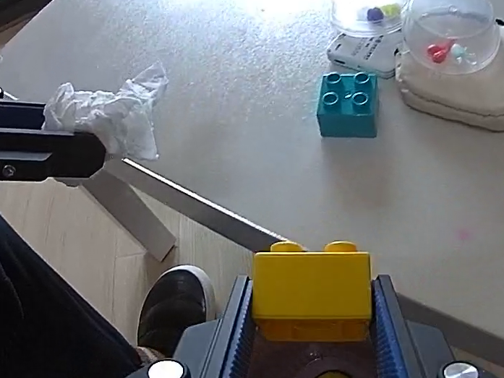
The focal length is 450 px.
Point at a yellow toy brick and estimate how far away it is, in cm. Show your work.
Position in the image: (307, 294)
Opposite edges: (252, 291), (371, 291)
Size in pixels = 371 - 252 = 119 px
True size: about 3.2 cm
Distance = focal length * true size / size in pixels = 450 * 3.2 / 119 = 12.1 cm
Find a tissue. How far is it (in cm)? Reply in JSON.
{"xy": [118, 118], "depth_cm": 15.5}
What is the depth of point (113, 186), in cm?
58.2
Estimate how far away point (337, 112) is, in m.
0.234
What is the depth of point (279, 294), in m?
0.115
